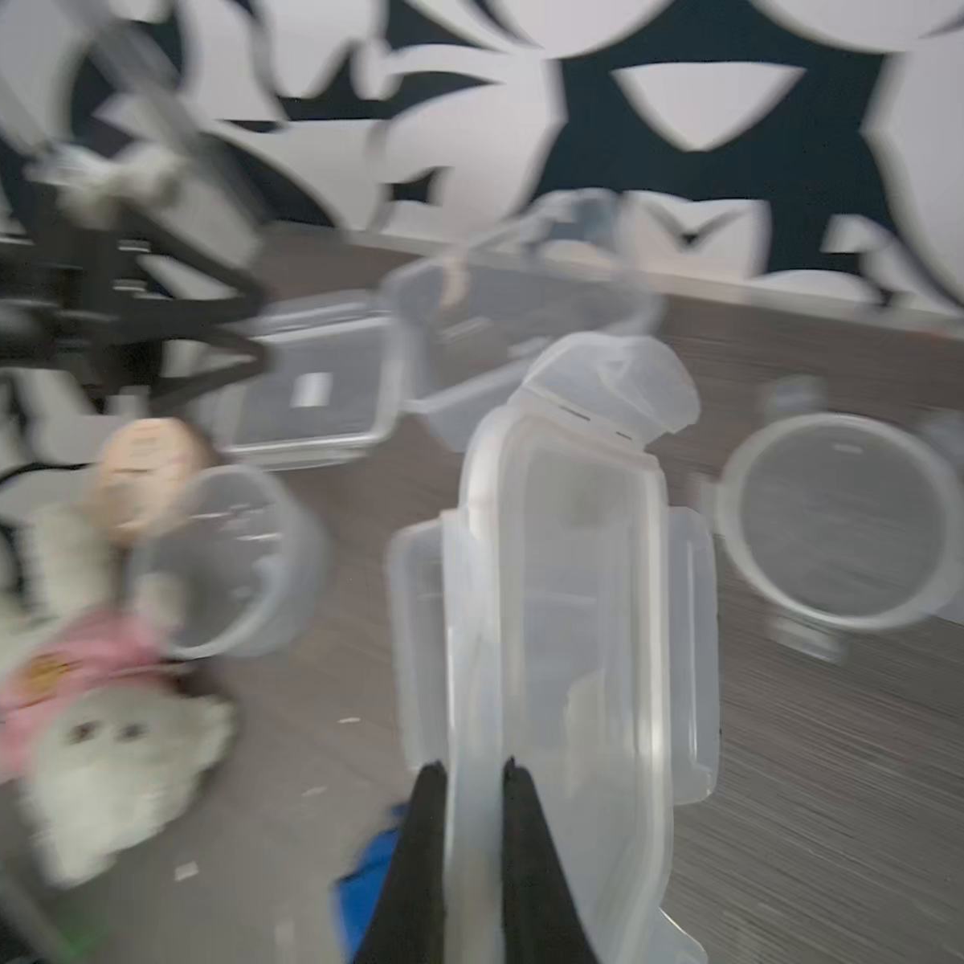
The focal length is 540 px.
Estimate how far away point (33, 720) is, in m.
0.426
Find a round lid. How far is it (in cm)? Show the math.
Position in the image: (843, 507)
Edge pixels: (824, 623), (871, 419)
Size in pixels = sqrt((871 - 824)**2 + (623 - 419)**2) = 209 px
Actual size ~ 15.7 cm
Distance = focal length * actual size / size in pixels = 540 * 15.7 / 209 = 40.6 cm
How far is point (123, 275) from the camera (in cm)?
26.0
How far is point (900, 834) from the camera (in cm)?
33.1
